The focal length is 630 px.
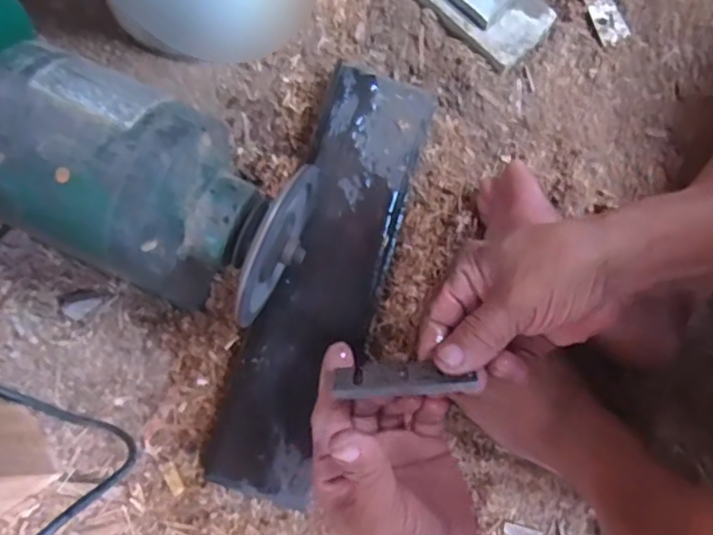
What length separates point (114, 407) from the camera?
21.37 inches

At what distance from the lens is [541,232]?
34.5cm

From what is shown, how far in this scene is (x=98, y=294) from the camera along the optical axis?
1.815 ft

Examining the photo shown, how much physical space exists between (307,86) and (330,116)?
0.069 m

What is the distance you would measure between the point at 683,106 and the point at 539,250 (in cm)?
37.9

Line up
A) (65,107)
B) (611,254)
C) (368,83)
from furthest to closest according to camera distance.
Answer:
(368,83), (65,107), (611,254)

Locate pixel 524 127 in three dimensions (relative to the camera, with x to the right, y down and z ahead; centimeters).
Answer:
(16.2, -13.5, 61.1)

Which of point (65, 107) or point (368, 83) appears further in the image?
point (368, 83)

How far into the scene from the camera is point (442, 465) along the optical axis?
40.0 centimetres

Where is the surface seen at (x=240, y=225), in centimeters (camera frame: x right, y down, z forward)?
(-7.9, -2.9, 43.2)

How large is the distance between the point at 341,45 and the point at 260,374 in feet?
1.079

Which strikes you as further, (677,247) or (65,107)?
(65,107)

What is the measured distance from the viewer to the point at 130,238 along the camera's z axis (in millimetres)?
399

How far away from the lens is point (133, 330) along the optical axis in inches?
21.76

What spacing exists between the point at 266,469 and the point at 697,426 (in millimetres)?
389

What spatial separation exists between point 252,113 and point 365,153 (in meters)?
0.124

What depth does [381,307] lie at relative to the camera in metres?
0.551

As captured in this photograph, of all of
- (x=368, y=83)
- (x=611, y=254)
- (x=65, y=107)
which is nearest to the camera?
(x=611, y=254)

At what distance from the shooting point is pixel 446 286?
382 millimetres

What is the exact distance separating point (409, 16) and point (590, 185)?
0.781 feet

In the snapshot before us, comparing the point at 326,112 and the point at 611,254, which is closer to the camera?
the point at 611,254

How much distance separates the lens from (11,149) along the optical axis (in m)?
0.390

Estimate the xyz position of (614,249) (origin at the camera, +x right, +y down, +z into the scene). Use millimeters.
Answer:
(140, -10, 344)
